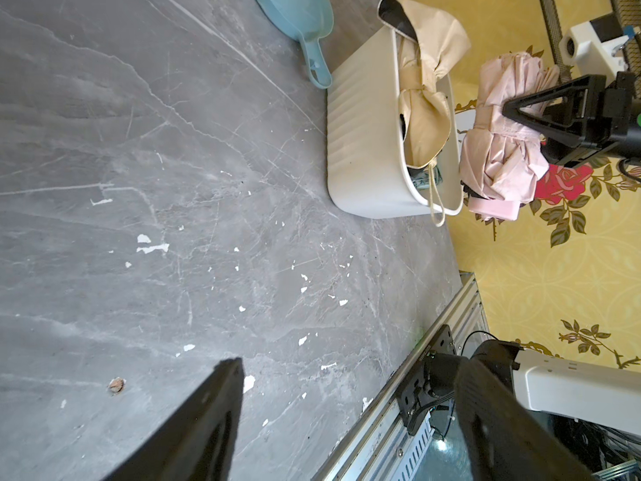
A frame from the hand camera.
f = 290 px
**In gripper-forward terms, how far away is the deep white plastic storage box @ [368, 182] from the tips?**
about 26.4cm

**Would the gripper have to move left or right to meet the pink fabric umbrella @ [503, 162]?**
right

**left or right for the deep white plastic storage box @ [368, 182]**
right

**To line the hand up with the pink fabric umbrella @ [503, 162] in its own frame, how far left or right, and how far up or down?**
right by 20.6cm / down by 3.2cm

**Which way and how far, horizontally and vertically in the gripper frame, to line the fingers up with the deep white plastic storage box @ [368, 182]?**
right by 2.8cm / down by 4.2cm

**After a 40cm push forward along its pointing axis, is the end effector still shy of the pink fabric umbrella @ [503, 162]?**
no

